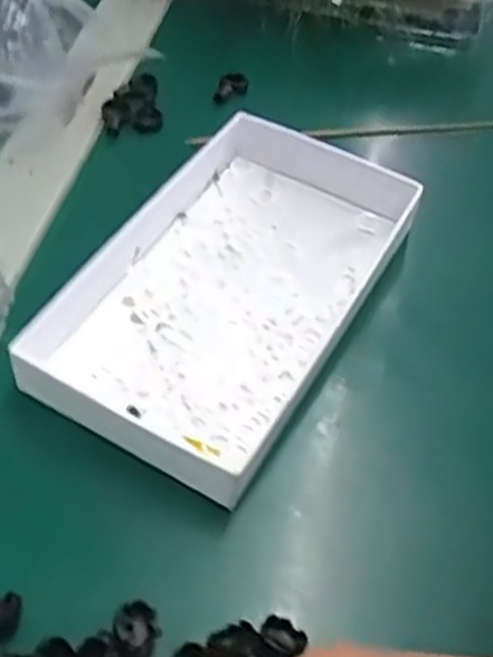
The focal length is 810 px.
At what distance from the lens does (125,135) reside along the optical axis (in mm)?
421

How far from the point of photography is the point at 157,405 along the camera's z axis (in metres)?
0.314

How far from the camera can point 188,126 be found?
0.433 metres

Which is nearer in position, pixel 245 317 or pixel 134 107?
pixel 245 317

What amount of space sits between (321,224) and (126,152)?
11.2cm

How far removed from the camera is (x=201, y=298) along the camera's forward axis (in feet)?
1.144

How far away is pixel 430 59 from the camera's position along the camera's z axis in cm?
50.6

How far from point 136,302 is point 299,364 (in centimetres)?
7.5

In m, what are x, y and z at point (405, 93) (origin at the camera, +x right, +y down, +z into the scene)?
(0.107, -0.159, 0.543)

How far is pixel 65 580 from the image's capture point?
0.291 meters

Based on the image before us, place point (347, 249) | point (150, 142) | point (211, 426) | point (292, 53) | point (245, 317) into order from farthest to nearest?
point (292, 53) → point (150, 142) → point (347, 249) → point (245, 317) → point (211, 426)

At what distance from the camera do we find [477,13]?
0.493 meters

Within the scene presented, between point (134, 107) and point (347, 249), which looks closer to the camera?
point (347, 249)

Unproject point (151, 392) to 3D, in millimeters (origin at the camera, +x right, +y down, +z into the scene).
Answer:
(-37, 25, 317)

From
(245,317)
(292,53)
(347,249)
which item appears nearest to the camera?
(245,317)

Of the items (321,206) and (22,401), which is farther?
(321,206)

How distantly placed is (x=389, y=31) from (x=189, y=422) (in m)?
0.311

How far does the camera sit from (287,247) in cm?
37.6

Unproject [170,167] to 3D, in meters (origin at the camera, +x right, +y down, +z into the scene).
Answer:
(-0.041, -0.087, 0.432)

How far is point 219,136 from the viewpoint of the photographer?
1.326 feet

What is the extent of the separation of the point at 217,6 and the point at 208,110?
10.1 centimetres

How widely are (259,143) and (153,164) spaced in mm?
63

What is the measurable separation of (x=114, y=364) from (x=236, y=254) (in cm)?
8.1
